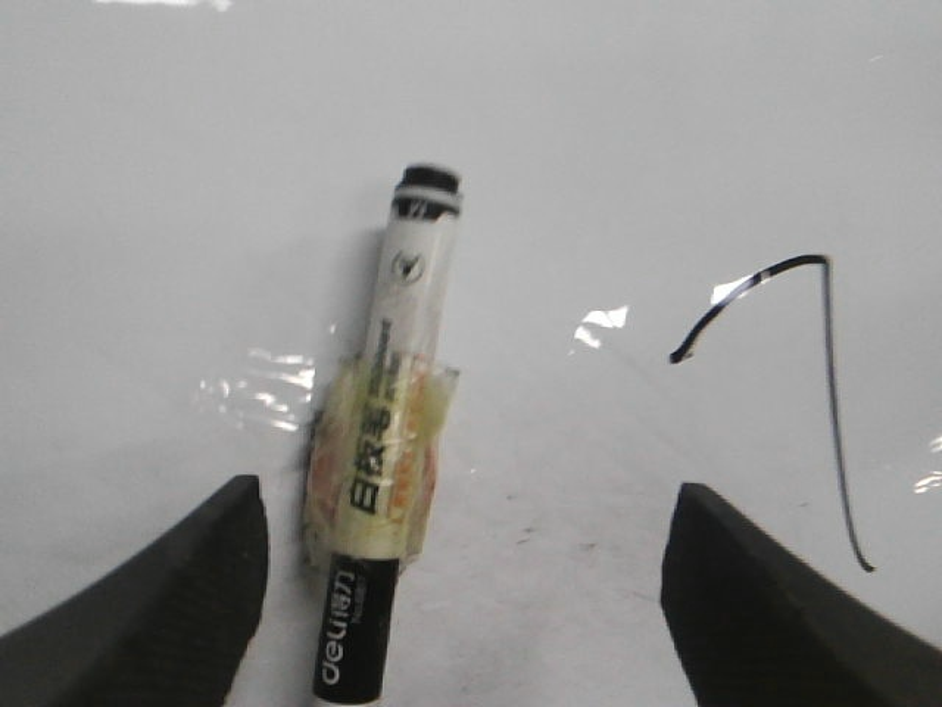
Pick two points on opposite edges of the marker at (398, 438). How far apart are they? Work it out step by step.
Physical span ≈ 1.6 cm
Opposite edges: (350, 433), (425, 442)
Span in pixels = √((425 − 350)² + (442 − 433)²) = 76 px
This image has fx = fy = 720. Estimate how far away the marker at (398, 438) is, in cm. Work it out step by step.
Distance from the camera = focal length × physical span / span in pixels = 720 × 1.6 / 76 = 15.2 cm
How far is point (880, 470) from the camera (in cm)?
24.4
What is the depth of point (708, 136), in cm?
21.9
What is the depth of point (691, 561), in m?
0.10
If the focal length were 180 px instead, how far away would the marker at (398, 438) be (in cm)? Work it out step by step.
Distance from the camera = focal length × physical span / span in pixels = 180 × 1.6 / 76 = 3.8 cm
